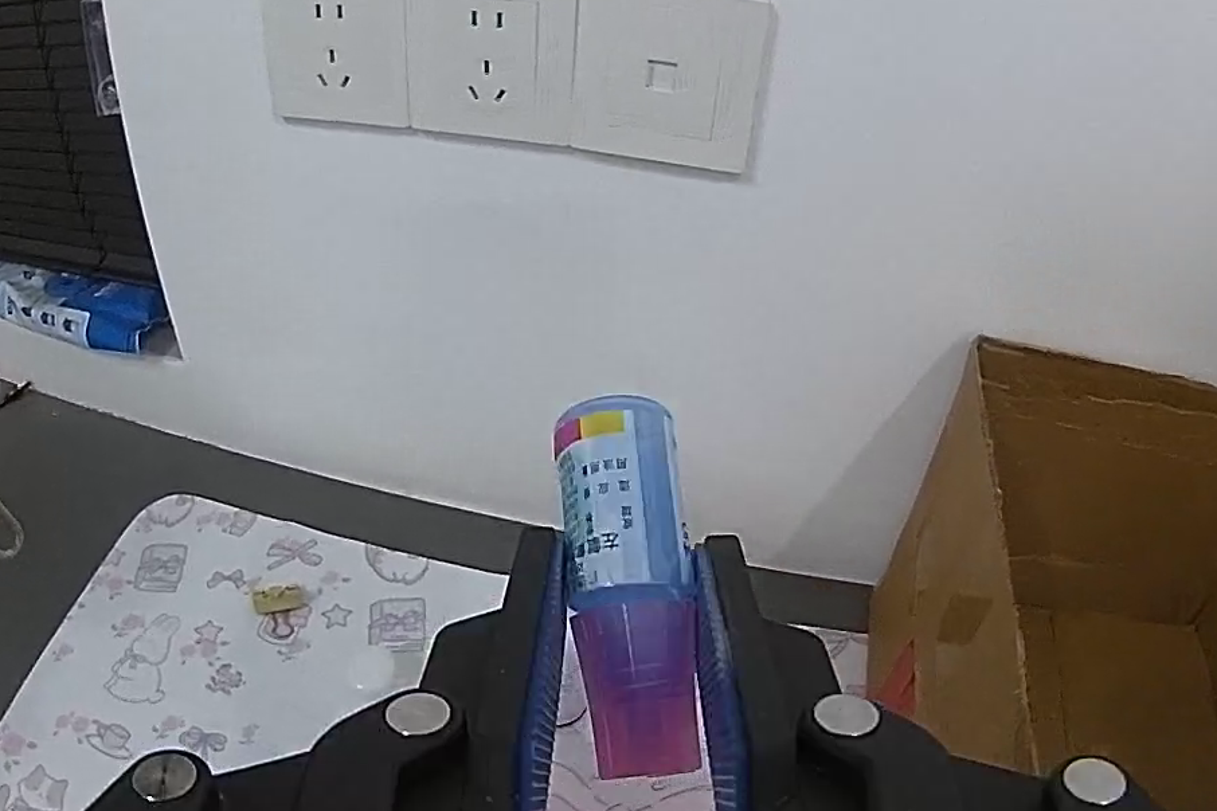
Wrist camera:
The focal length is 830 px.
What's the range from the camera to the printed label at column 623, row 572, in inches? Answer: Estimated at 4.6 inches.
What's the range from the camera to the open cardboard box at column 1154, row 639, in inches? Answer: Estimated at 18.7 inches.
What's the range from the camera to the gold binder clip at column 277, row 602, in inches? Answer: Estimated at 19.6 inches.
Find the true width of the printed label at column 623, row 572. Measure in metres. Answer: I'd say 0.013 metres.
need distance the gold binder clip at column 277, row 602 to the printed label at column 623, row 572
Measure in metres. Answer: Around 0.461 metres.
